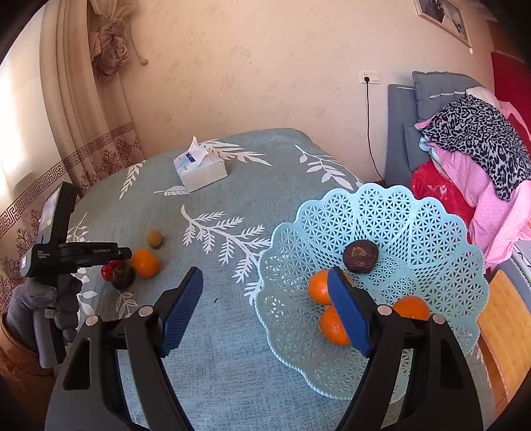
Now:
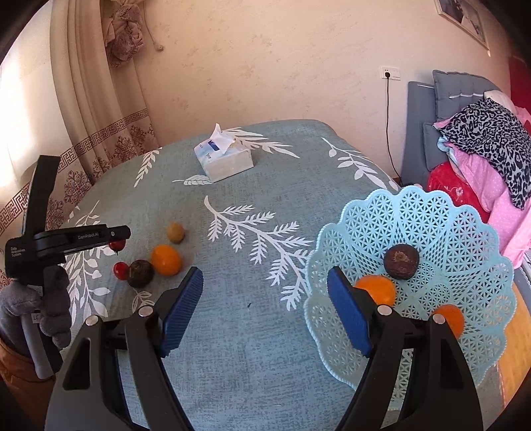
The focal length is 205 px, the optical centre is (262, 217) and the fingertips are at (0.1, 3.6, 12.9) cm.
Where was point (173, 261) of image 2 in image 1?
[151, 264]
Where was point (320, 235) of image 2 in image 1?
[274, 234]
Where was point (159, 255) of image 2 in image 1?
[139, 259]
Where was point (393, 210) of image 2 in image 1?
[352, 207]
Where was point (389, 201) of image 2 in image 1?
[346, 199]
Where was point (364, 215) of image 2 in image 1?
[321, 215]
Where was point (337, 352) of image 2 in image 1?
[290, 341]
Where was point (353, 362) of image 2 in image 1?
[307, 351]
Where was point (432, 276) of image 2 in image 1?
[395, 269]
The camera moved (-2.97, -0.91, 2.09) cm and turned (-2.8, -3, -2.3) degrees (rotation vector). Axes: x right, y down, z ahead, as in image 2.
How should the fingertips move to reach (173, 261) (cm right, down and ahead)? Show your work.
Match in image 1: (151, 264)
Lens distortion: too large to triangulate
Depth by eye ≈ 22.1 cm
Right of the camera ≈ -10.5 cm
Down from the camera ≈ 5.2 cm
From the fingertips = (right, down, depth) - fingertips = (-10.5, 5.2, 22.1) - (0.1, 3.6, 12.9) = (-10.6, 1.6, 9.2) cm
Between the fingers? no
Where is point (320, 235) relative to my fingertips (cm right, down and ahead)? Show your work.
Match in image 1: (274, 234)
Lens distortion: small
With the camera's turn undone = (274, 234) rotated by (2.8, 3, 2.3) degrees = (284, 225)
Disparity in x = 284 - 320 = -36 px
Pixels from centre = 284 - 262 = 22 px
Depth = (focal length * move right - pixels from centre * move ahead) / disparity = (205 * (-2.97) - 22 * 2.09) / (-36) = (-608.85 - 45.98) / (-36) = -654.83 / (-36) = 18.2 cm
Right of the camera ≈ 5.3 cm
Down from the camera ≈ 1.7 cm
From the fingertips = (right, down, depth) - fingertips = (5.3, 1.7, 18.2) - (0.1, 3.6, 12.9) = (5.2, -1.9, 5.3) cm
Between the fingers? no
